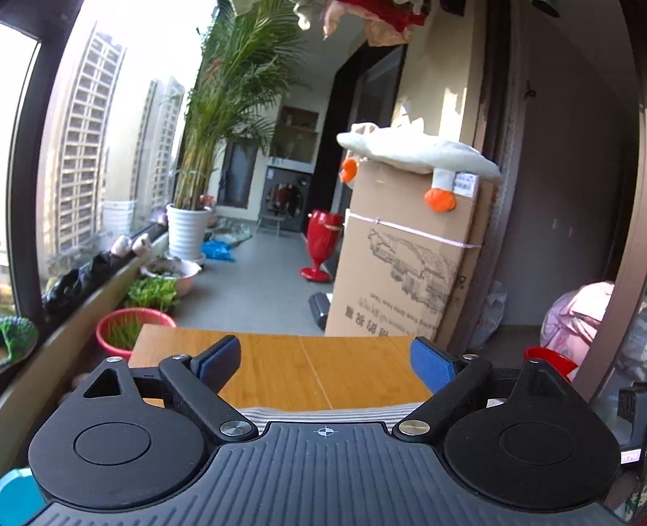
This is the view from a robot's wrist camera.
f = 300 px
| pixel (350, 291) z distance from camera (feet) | 3.7 |
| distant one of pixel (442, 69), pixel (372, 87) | pixel (372, 87) |
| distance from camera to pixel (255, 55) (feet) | 5.4 |
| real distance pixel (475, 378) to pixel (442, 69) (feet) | 5.3 |
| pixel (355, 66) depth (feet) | 10.4 |
